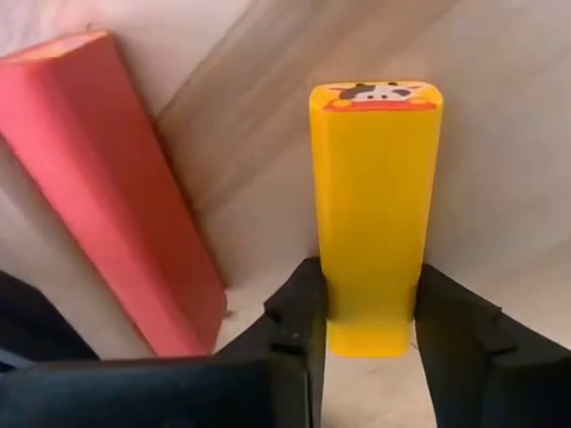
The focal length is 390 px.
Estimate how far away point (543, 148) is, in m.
0.093
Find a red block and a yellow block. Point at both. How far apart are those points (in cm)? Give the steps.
Red block: pixel (106, 189), depth ≈ 7.4 cm
Yellow block: pixel (375, 203), depth ≈ 8.3 cm
Gap in the image plane ≈ 5.3 cm
Depth gap = 8.3 − 7.4 = 0.9 cm
Total distance = √(gap in the image plane² + depth gap²) = √(5.3² + 0.9²) = 5.4 cm
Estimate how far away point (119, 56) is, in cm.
7.9
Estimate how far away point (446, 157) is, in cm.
9.4
